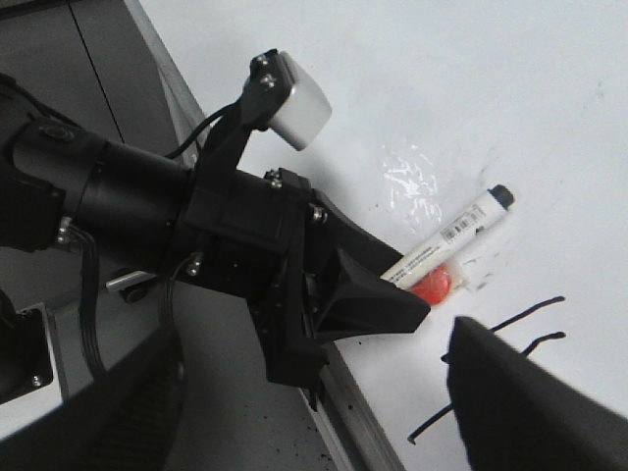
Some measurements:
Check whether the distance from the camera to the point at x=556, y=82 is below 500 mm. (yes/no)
yes
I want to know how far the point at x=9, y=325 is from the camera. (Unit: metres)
0.391 m
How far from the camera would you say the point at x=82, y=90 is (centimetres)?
86.1 cm
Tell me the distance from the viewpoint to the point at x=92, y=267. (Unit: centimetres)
21.2 cm
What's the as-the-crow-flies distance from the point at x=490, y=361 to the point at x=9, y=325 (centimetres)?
41.4 cm
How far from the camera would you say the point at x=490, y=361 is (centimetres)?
9.1 cm
